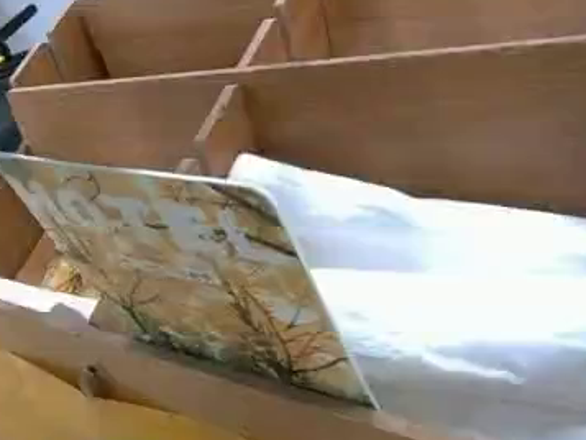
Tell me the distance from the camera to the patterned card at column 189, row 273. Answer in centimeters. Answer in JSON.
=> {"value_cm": 11.2}
